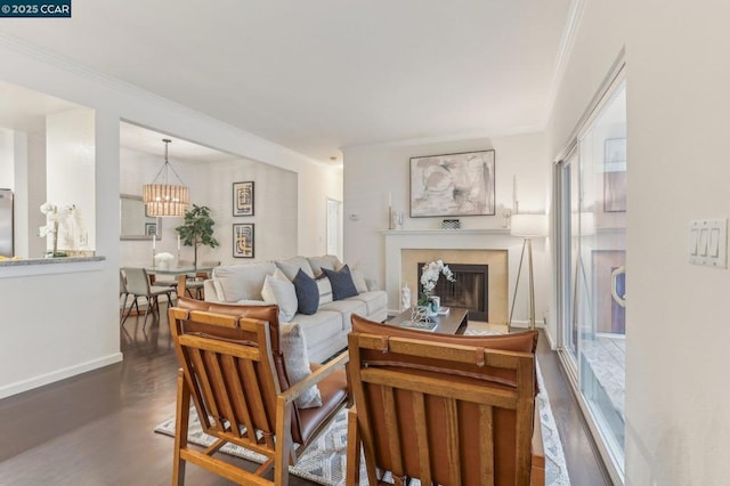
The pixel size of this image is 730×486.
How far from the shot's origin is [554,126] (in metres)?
3.67

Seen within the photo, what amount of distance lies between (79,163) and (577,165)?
14.5 ft

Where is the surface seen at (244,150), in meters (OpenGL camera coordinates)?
(-1.72, 1.33, -5.12)

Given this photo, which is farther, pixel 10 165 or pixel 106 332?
pixel 10 165

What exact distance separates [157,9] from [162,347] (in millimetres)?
3187

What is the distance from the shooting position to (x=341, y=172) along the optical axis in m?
7.70

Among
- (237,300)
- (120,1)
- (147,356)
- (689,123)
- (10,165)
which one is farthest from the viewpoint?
(10,165)

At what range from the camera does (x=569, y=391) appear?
2.76m

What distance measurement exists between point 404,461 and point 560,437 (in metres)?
1.49

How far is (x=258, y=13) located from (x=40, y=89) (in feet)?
6.55

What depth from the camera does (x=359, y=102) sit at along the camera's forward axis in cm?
400

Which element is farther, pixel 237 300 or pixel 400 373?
pixel 237 300

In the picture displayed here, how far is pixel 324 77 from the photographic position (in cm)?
338

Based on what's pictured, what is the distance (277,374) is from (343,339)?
2.26 meters

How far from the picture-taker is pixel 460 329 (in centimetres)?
344

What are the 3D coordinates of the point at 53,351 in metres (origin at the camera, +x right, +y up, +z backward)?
(-2.59, -0.90, -2.97)

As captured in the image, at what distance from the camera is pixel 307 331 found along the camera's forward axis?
305cm

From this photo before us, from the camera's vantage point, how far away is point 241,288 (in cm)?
314

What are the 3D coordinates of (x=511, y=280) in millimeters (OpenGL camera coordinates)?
(1988, -503, -4863)

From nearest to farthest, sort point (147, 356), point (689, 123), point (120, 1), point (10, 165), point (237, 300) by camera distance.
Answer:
point (689, 123)
point (120, 1)
point (237, 300)
point (147, 356)
point (10, 165)

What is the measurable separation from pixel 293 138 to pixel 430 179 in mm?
2154

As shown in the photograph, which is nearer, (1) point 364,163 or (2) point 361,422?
(2) point 361,422

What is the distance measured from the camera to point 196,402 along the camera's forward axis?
1.66m
